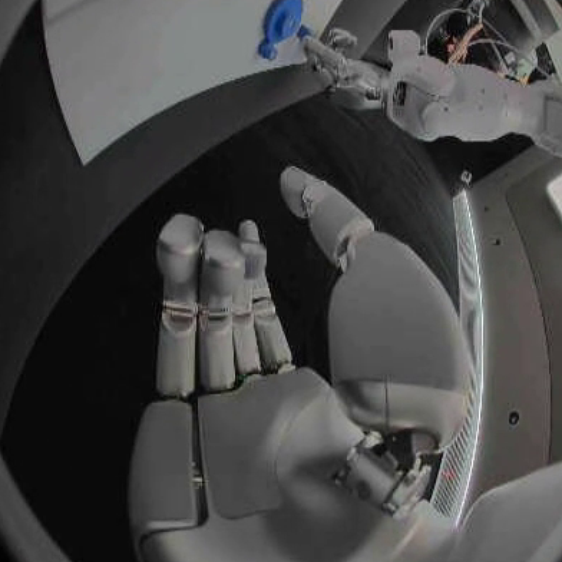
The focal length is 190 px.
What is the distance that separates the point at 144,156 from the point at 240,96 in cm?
16.8

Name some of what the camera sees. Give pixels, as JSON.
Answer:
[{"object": "gear", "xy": [281, 20]}]

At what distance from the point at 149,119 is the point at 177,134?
0.06 metres

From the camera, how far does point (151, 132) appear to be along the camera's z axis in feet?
0.54

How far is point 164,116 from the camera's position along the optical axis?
163 millimetres

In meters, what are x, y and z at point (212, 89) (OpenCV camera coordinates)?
(-0.093, -0.195, 0.193)

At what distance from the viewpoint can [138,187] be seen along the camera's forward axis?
0.20 meters

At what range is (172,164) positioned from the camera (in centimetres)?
23.9

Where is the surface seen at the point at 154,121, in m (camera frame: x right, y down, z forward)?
(-0.141, -0.134, 0.155)

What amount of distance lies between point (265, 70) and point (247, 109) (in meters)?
0.07

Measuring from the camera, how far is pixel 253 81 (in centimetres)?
23.9

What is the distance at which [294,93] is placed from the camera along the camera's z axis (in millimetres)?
393

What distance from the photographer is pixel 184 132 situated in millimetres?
212

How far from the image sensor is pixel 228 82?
0.20 meters
